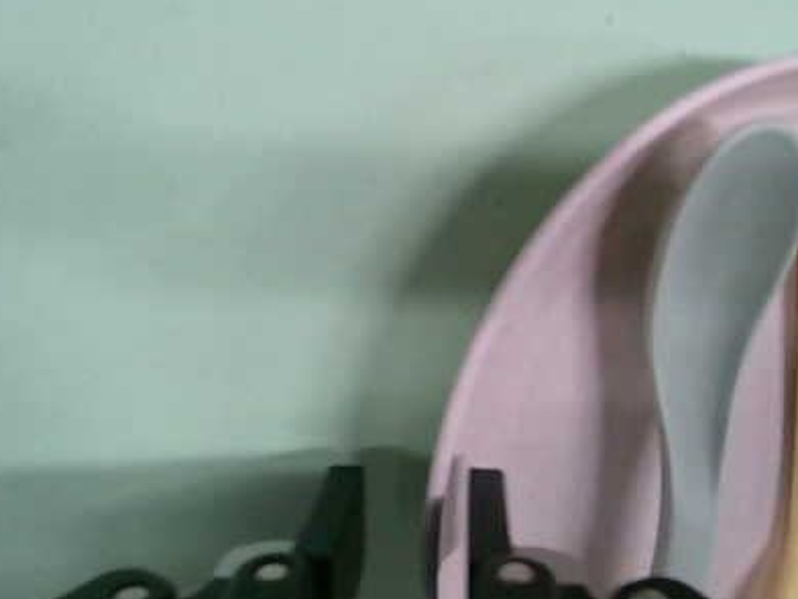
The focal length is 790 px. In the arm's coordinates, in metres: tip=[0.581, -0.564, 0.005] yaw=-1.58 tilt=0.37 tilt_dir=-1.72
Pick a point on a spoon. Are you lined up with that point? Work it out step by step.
Spoon: at (735, 229)
Spot straight below the gripper: (414, 545)
Offset right in the image ≈ 0.070 m
Offset up in the image ≈ 0.063 m
Image right, in the arm's axes = (cos(yaw), sin(yaw)) = (cos(-1.58), sin(-1.58)) = (-0.009, -1.000)
Image up, in the arm's axes = (-sin(yaw), cos(yaw)) = (1.000, -0.009)
Move = offset right × image right + offset up × image up = 0.070 × (-0.009, -1.000) + 0.063 × (1.000, -0.009) = (0.062, -0.071) m
Target = tip + move = (0.581, -0.564) + (0.062, -0.071) = (0.643, -0.635) m
Distance to move = √(0.062² + (-0.071)²) = 0.094 m
Lined up (within 0.02 m)? 0.094 ≥ 0.02, so no
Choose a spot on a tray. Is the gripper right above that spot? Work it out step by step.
Tray: at (216, 60)
Spot straight below the gripper: (414, 545)
Offset right in the image ≈ -0.033 m
Offset up in the image ≈ 0.099 m
Image right, in the arm's axes = (cos(yaw), sin(yaw)) = (cos(-1.58), sin(-1.58)) = (-0.009, -1.000)
Image up, in the arm's axes = (-sin(yaw), cos(yaw)) = (1.000, -0.009)
Move = offset right × image right + offset up × image up = -0.033 × (-0.009, -1.000) + 0.099 × (1.000, -0.009) = (0.099, 0.032) m
Target = tip + move = (0.581, -0.564) + (0.099, 0.032) = (0.680, -0.532) m
Distance to move = √(0.099² + 0.032²) = 0.104 m
Lined up (within 0.02 m)? 0.104 ≥ 0.02, so no
